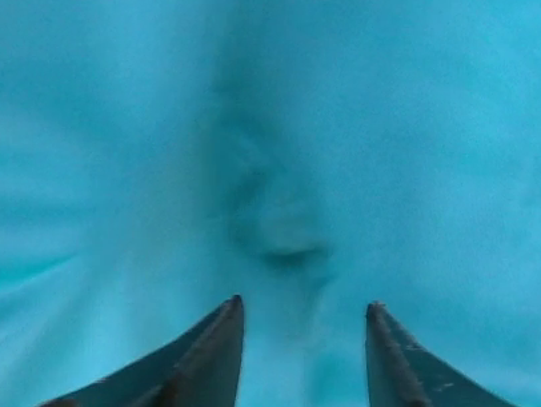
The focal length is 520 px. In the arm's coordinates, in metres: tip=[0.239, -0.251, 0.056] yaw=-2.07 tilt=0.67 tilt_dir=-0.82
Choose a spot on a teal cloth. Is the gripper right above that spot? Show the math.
Teal cloth: at (464, 128)
Going straight down, the gripper lands at: (279, 270)
Gap right in the image: about 0.070 m
Gap up in the image: about 0.051 m
Image right, in the arm's axes = (cos(yaw), sin(yaw)) = (cos(-2.07), sin(-2.07)) = (-0.479, -0.878)
Image up, in the arm's axes = (-sin(yaw), cos(yaw)) = (0.878, -0.479)
Move = gap right * image right + gap up * image up = 0.070 * (-0.479, -0.878) + 0.051 * (0.878, -0.479) = (0.011, -0.086) m
Goal = tip + move = (0.239, -0.251) + (0.011, -0.086) = (0.250, -0.337) m
Distance to move = sqrt(0.011^2 + (-0.086)^2) = 0.087 m
Lined up (within 0.02 m)? 0.087 >= 0.02, so no
